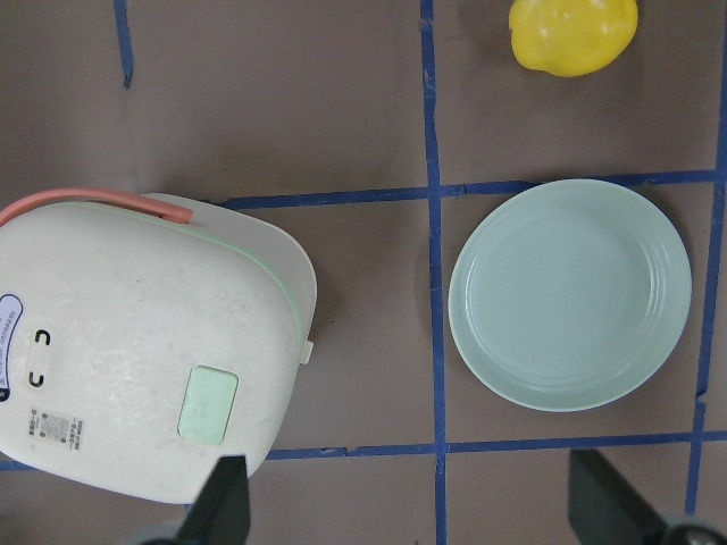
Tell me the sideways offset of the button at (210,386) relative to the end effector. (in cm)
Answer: Left: 9.7 cm.
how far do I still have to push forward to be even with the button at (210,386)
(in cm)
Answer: 12.6 cm.
